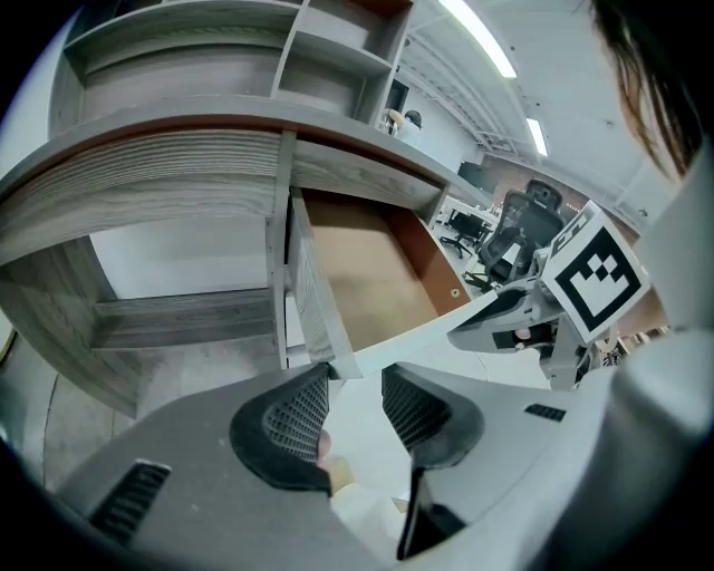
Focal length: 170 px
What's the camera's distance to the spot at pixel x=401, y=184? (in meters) 0.185 meters from the camera.
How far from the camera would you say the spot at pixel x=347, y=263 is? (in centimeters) Its depth is about 20.5 centimeters.
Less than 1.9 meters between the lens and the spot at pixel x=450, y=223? nope
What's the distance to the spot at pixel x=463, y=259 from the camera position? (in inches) About 92.0 inches from the camera.
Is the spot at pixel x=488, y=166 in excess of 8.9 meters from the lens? nope
